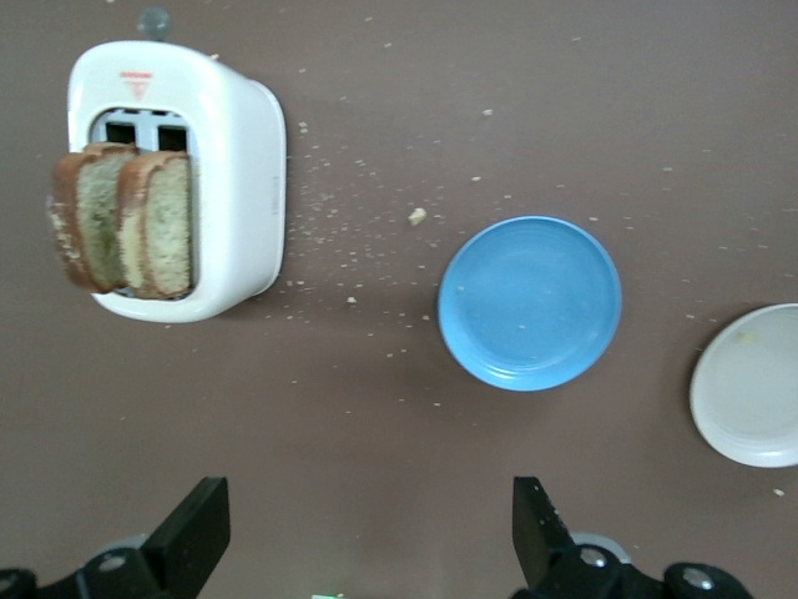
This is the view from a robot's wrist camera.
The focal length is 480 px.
(1) Relative to my gripper, is the bread slice at (81,209) on the left or the right? Reply in plain English.
Solution: To center on the bread slice at (81,209), the arm must translate left.
(2) what's the in-plane offset to the blue plate at (530,292) from the tool tip's line
Reply in plain English.
Solution: Aiming the tool tip at the blue plate at (530,292) without moving forward requires 15.4 centimeters right and 4.2 centimeters up.
(3) camera image wise should i go up or down to be aiming at the bread slice at (81,209)
Reply in plain English.
Solution: In this camera frame, the fingers aim at the bread slice at (81,209) once they move up.
(4) Tool tip moves 20 centimeters along its heading. Still short of the blue plate at (530,292) afterwards? Yes or no?
Solution: yes
(5) what's the forward distance to the bread slice at (81,209) from the fingertips along the tool axis
Reply in plain English.
Solution: The approach depth from the fingertips to the bread slice at (81,209) is about 17.3 centimeters.
